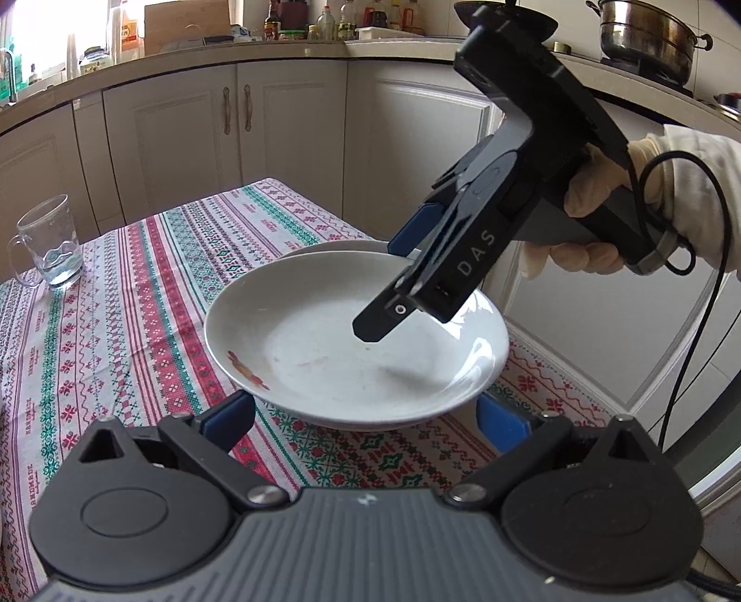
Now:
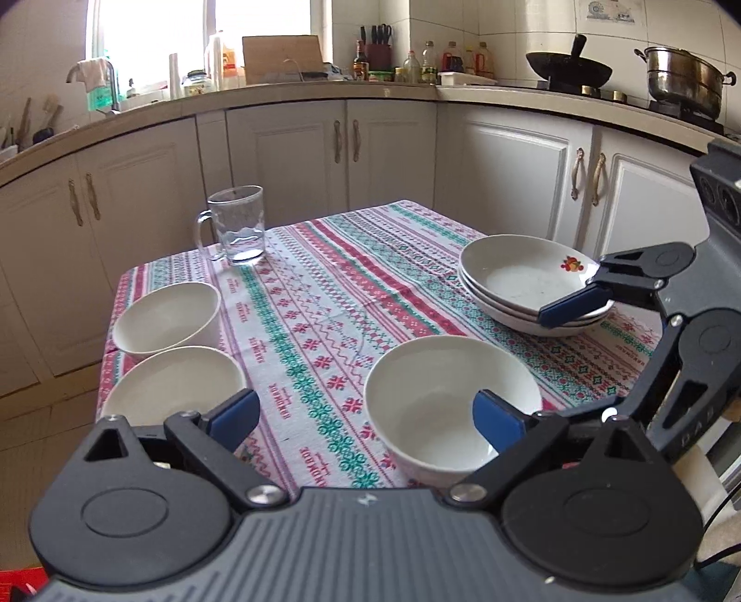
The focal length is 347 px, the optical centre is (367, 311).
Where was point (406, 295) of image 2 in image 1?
[185, 336]
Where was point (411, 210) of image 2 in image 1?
[266, 193]
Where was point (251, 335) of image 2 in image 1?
[29, 395]
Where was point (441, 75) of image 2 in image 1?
[359, 31]
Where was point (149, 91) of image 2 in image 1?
[50, 74]
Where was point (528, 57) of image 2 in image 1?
[456, 6]
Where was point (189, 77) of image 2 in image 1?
[86, 55]
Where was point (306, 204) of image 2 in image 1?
[195, 185]
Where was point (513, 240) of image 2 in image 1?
[351, 242]
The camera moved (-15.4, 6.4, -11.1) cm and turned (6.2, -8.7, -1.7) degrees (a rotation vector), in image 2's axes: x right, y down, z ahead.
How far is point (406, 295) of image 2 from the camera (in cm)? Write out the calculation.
Match in image 1: (185, 336)
Lens distortion: too large to triangulate
Depth ≈ 38.7 cm
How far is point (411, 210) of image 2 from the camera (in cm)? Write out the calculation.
Match in image 1: (266, 193)
Lens distortion: too large to triangulate
Depth ≈ 62.9 cm
